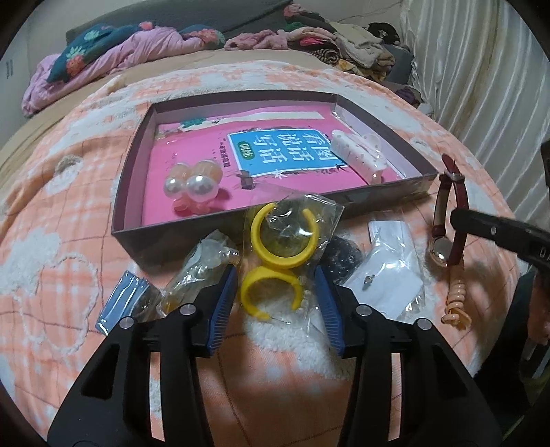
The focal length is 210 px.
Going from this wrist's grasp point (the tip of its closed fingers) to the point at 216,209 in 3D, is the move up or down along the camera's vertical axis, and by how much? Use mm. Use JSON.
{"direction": "up", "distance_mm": 42}

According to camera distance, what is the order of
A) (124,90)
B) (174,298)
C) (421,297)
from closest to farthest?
1. (174,298)
2. (421,297)
3. (124,90)

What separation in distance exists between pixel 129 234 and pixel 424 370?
14.7 cm

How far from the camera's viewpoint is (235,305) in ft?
0.403

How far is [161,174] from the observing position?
184mm

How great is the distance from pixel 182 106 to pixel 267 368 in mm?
310

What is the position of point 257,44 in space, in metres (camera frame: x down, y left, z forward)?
(-1.144, 0.110, 1.032)

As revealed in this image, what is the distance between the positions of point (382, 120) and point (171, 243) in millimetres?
432

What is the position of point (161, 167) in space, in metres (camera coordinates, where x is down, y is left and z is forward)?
(-0.053, 0.116, 0.190)

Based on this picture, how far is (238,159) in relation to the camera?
0.669ft

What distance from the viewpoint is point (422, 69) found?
3.660ft

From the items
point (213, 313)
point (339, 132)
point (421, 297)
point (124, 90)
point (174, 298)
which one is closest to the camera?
point (213, 313)

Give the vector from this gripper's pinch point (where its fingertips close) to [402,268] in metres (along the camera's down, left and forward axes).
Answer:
(0.004, -0.101, 0.012)

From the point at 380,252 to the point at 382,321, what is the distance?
97 millimetres

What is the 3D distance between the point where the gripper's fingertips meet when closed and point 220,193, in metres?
0.085

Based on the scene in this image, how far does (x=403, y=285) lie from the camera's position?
134 mm

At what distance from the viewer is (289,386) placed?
0.312 ft

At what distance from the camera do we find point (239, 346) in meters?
0.108

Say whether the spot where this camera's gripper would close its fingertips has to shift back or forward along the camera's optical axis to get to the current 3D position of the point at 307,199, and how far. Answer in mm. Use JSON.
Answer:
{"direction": "back", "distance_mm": 22}

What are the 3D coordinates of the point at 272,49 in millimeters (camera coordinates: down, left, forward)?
(-1115, 11, 1066)

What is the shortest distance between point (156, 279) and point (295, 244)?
96 mm

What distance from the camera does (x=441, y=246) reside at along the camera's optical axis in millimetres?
149

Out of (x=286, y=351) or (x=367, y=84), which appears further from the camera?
(x=367, y=84)

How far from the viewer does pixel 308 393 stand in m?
0.092

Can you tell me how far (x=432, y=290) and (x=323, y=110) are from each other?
0.313 meters

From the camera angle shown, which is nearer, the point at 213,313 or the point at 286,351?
the point at 213,313

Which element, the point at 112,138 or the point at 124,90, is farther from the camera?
the point at 124,90
